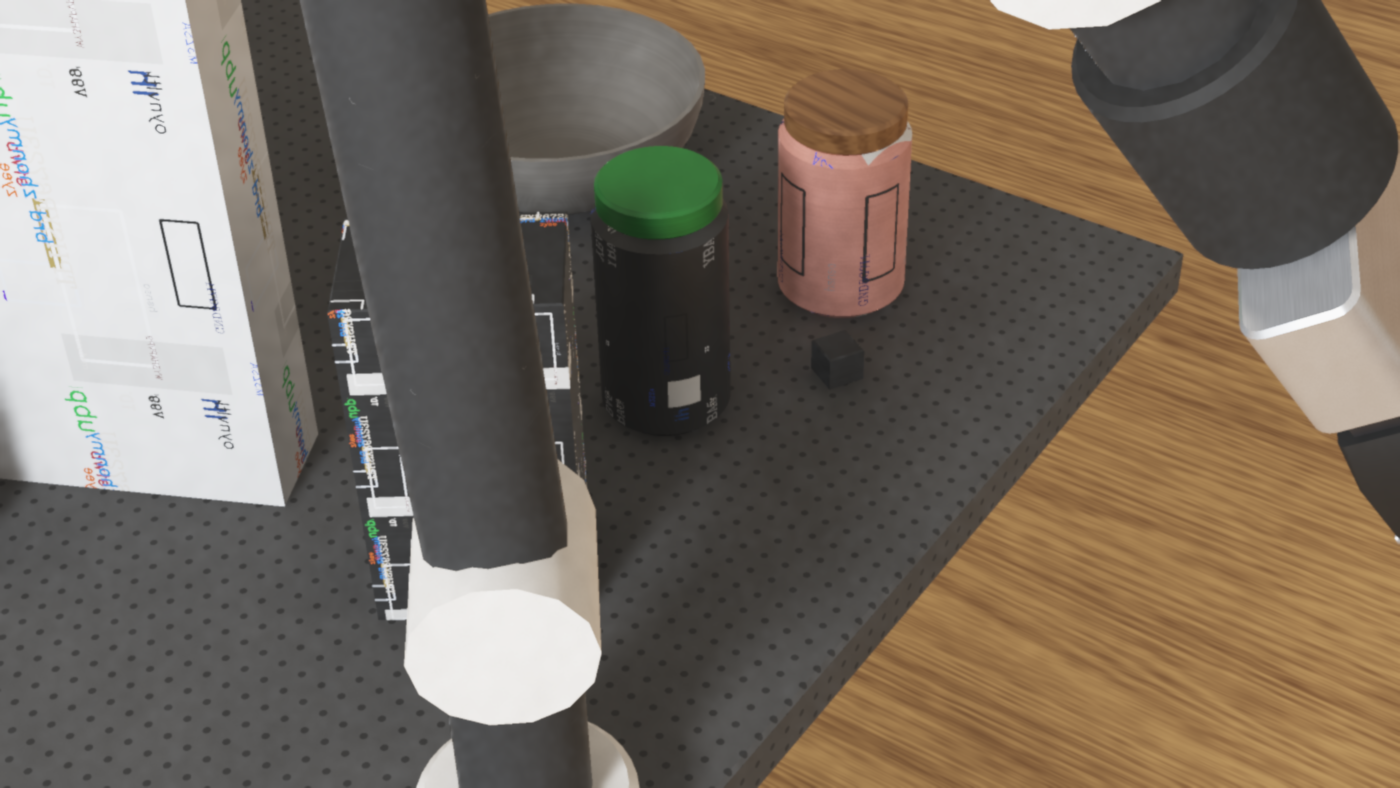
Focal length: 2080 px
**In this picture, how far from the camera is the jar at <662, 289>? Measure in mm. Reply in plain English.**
The camera is 974 millimetres from the jar at <662, 289>.

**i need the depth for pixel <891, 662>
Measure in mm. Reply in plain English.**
The depth is 2170 millimetres.

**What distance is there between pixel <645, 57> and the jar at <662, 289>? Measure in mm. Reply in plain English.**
My estimate is 307 millimetres.

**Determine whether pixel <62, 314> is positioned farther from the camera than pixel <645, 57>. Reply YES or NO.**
NO

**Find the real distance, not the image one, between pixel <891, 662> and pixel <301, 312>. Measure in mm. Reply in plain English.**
Roughly 1171 millimetres in a straight line.

